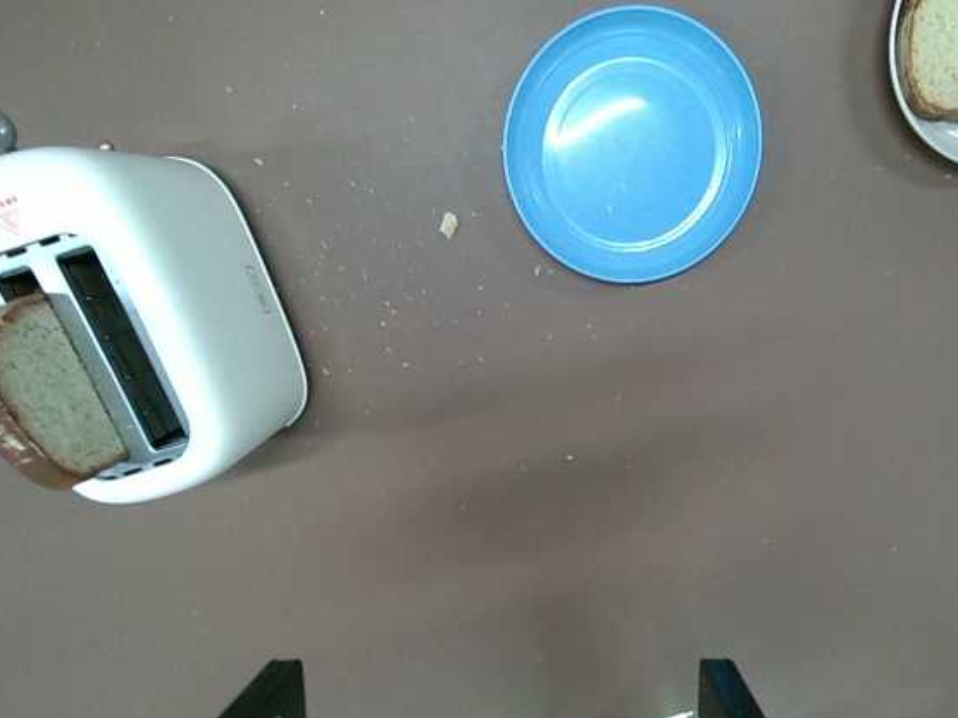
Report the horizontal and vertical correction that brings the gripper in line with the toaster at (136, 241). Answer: left by 23.6 centimeters / up by 14.8 centimeters
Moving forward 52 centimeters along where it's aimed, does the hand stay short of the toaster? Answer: no
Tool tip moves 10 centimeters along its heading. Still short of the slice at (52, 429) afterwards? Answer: yes
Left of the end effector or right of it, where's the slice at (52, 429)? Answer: left
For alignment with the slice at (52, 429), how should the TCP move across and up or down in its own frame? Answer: left by 27.1 centimeters / up by 3.8 centimeters
